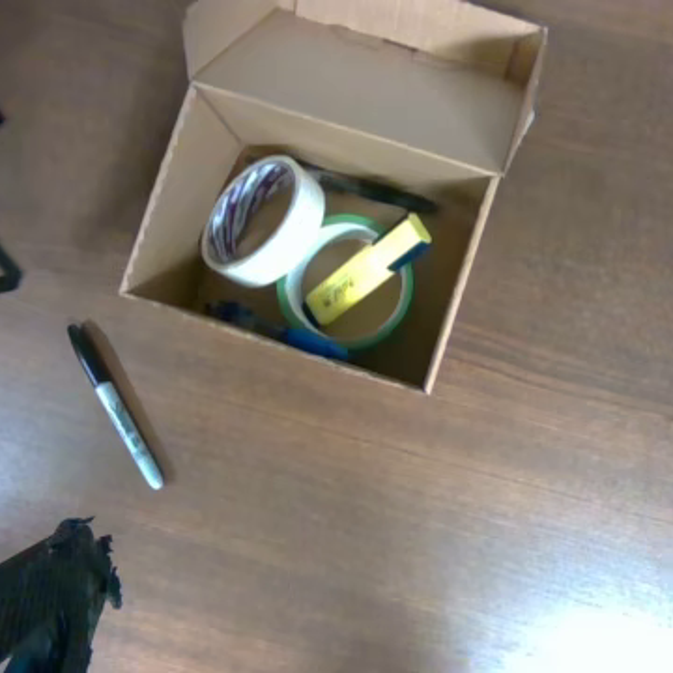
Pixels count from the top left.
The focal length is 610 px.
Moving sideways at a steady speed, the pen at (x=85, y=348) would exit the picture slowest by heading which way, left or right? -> Right
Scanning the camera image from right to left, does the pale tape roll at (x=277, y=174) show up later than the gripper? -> Yes
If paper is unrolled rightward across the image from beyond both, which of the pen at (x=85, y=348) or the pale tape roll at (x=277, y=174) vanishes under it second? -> The pale tape roll
